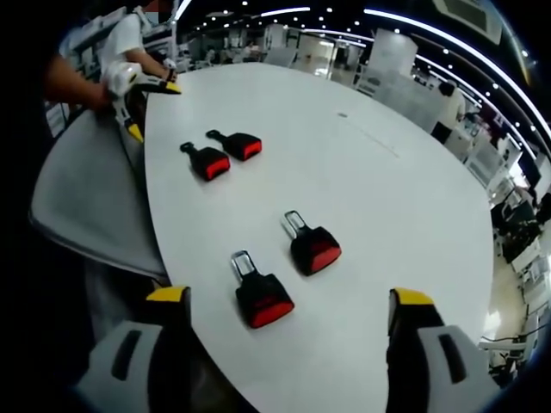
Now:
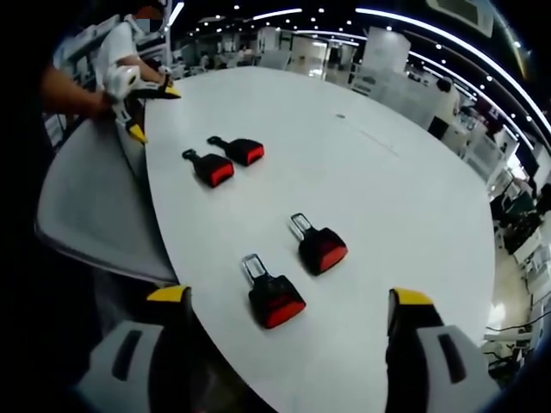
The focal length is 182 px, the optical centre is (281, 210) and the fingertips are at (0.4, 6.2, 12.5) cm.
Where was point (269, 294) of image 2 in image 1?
[257, 293]
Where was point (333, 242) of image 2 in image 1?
[327, 242]
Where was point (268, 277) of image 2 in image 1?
[257, 275]
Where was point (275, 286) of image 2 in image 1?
[264, 284]
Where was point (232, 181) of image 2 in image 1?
[227, 176]
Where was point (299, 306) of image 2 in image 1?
[287, 307]
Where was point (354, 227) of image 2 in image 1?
[349, 227]
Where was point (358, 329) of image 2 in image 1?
[349, 332]
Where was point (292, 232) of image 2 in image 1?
[285, 230]
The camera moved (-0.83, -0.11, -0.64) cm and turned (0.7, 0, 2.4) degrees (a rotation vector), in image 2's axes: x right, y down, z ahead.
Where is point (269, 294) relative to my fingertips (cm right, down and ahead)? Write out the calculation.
Same point in image 1: (257, 293)
Lens distortion: small
Without the rotation = (257, 293) rotated by (-0.7, 0, -2.4) degrees = (260, 297)
Disparity in x = 260 - 269 = -9 px, too small to triangulate
Estimated depth ≈ 17.3 cm
Right of the camera ≈ -1.3 cm
Down from the camera ≈ 8.6 cm
Offset = (right, down, depth) - fingertips = (-1.3, 8.6, 17.3) - (0.4, 6.2, 12.5) = (-1.7, 2.4, 4.8) cm
If I closed now, would that point be between the fingertips? no
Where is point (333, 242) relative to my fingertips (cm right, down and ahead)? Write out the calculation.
Same point in image 1: (327, 242)
Lens distortion: small
Without the rotation = (327, 242) rotated by (-0.7, 0, -2.4) degrees = (328, 242)
Disparity in x = 328 - 333 = -5 px, too small to triangulate
Estimated depth ≈ 21.4 cm
Right of the camera ≈ 6.3 cm
Down from the camera ≈ 3.9 cm
Offset = (right, down, depth) - fingertips = (6.3, 3.9, 21.4) - (0.4, 6.2, 12.5) = (5.9, -2.3, 8.9) cm
If I closed now, would that point be between the fingertips? no
